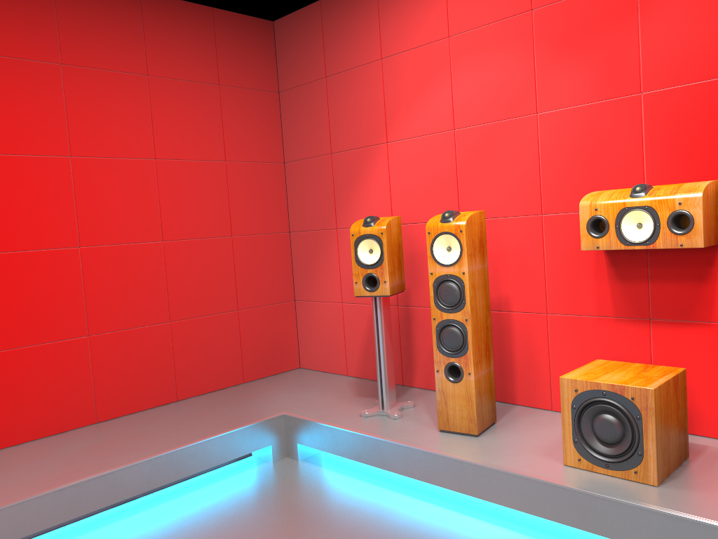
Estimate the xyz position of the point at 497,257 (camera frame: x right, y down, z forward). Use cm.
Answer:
(74, -6, 331)

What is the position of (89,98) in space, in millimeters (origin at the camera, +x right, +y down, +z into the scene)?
(-1516, -960, 3496)

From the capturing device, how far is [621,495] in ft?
7.19

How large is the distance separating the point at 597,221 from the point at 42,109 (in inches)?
113

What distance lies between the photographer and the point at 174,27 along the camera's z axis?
12.7 feet

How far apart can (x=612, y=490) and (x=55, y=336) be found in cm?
283

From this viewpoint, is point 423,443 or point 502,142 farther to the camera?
point 502,142

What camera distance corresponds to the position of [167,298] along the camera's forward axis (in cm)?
383

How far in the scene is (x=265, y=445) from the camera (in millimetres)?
3372

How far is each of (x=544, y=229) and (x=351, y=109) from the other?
153 cm

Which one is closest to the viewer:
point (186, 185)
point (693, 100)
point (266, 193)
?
point (693, 100)

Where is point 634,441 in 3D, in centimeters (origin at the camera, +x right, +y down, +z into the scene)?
(101, 63, 228)

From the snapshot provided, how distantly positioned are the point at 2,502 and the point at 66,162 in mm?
1776

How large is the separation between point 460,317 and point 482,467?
67 centimetres

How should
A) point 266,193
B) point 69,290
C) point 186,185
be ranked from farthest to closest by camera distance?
1. point 266,193
2. point 186,185
3. point 69,290

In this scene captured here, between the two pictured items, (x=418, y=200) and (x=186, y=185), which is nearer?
(x=418, y=200)

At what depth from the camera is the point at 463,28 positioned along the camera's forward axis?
333cm

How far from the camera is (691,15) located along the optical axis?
8.39ft

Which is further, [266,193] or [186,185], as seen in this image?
[266,193]

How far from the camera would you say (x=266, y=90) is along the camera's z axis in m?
4.37

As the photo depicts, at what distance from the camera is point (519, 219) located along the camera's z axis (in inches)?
126

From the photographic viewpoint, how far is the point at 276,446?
11.2 ft

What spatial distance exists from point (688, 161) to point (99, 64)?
10.1 ft
